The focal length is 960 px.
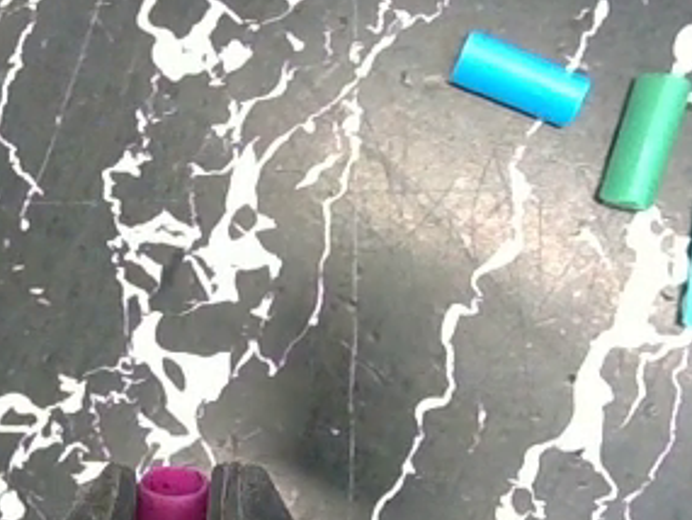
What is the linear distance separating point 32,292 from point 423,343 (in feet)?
0.34

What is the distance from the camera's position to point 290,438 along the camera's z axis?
0.800ft

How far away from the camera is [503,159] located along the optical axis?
0.24 m

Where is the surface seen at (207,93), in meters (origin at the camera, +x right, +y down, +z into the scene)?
(-0.035, -0.042, 0.246)

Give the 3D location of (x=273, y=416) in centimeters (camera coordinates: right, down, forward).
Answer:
(-1.9, 4.0, 24.4)

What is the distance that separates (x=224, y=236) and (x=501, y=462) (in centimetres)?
9.0

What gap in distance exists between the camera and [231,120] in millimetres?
245

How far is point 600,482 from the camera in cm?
24.1

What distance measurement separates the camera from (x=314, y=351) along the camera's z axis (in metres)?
0.24

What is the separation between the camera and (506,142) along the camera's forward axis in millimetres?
243

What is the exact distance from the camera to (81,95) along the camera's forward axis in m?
0.25

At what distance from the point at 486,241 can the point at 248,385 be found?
0.07 metres

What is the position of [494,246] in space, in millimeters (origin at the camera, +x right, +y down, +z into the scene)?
(36, -3, 242)

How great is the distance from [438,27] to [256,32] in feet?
0.15

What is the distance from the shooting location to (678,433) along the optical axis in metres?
0.24

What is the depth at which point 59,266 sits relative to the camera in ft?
0.81

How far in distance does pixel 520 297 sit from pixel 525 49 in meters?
0.06

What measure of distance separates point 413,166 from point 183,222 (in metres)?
0.06
